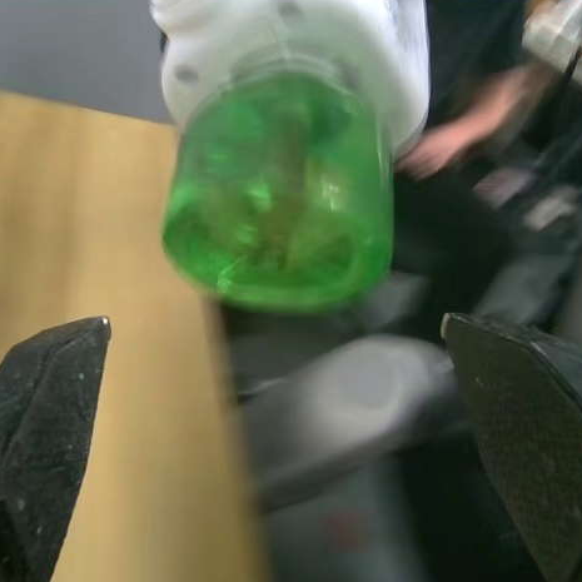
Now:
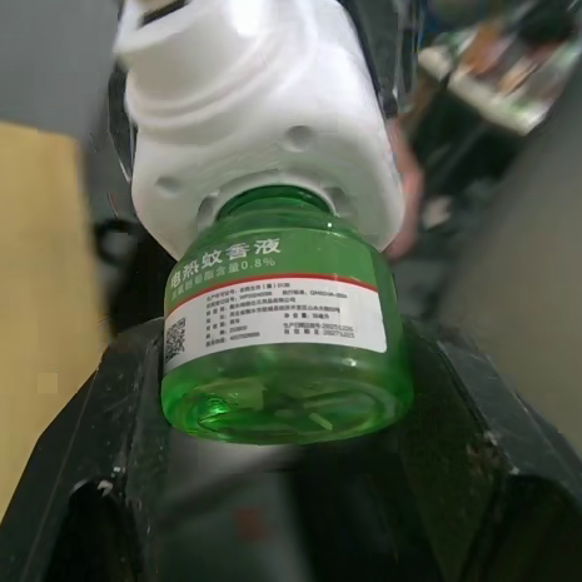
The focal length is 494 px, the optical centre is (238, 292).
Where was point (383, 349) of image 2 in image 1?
moved
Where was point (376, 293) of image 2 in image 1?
moved
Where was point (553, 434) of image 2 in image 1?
on the gripper
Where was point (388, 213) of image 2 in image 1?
moved
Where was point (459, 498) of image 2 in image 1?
on the gripper
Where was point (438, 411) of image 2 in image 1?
on the gripper
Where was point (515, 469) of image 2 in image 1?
on the gripper
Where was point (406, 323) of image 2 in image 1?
on the gripper
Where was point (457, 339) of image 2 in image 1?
on the gripper
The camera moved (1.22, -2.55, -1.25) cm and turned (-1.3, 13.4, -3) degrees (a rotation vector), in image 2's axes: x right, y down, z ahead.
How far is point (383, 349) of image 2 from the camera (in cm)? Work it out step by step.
Same point in image 1: it moved, so can't triangulate
Depth by eye ≈ 7.2 cm
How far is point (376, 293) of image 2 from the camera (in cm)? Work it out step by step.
Same point in image 1: it moved, so can't triangulate
Depth by eye ≈ 7.7 cm
